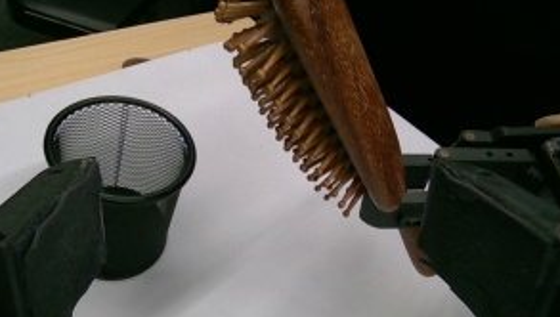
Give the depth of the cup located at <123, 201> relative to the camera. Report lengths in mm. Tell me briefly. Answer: Approximately 217 mm.
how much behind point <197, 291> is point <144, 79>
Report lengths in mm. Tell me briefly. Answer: 146 mm behind.
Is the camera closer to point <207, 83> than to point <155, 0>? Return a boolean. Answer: True
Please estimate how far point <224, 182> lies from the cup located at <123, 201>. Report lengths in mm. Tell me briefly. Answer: Roughly 174 mm.
